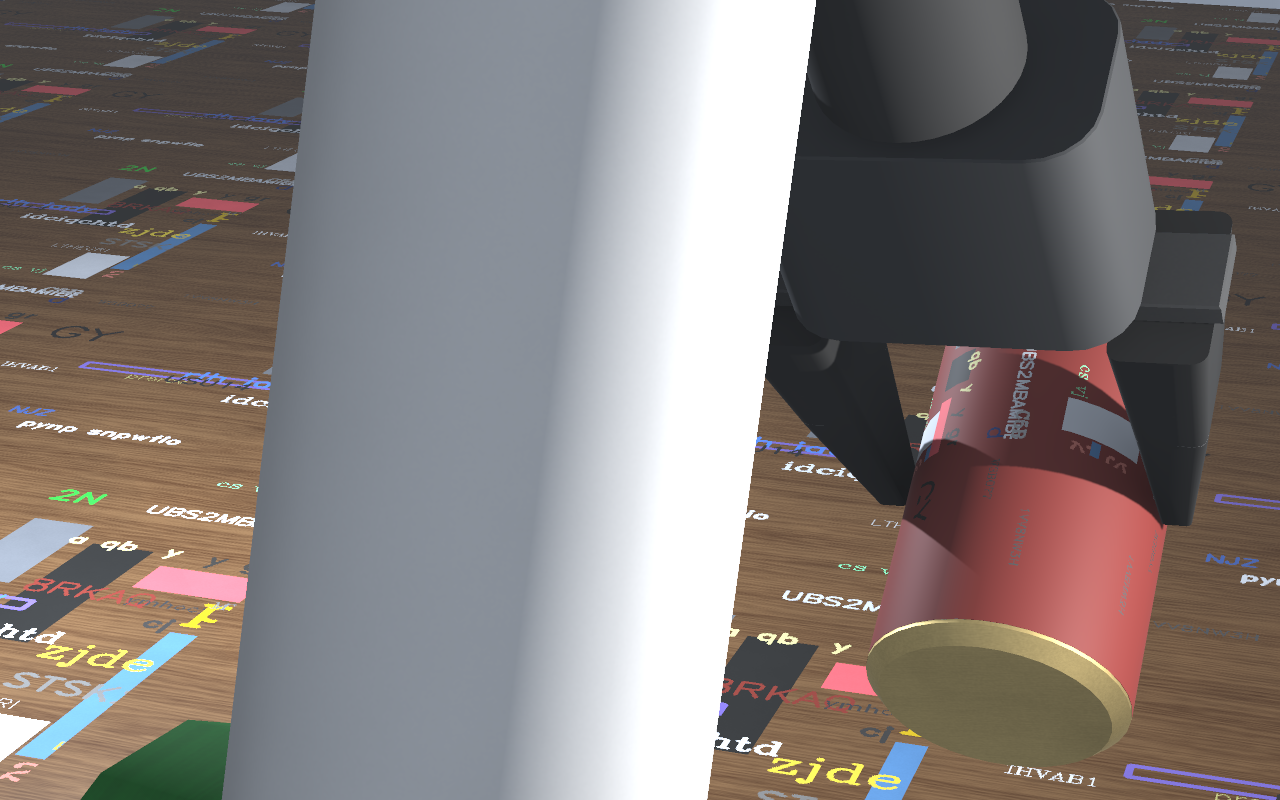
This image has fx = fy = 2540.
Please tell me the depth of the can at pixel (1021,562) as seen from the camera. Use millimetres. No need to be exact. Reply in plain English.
609 mm or so.

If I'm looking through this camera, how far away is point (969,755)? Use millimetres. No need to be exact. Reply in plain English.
Around 648 mm.

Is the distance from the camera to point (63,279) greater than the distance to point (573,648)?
Yes

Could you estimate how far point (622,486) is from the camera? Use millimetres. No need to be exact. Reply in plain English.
Approximately 377 mm.

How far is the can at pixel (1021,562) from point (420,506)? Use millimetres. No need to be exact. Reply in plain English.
About 267 mm, straight-line.

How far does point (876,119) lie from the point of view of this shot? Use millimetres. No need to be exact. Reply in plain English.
It's 517 mm away.

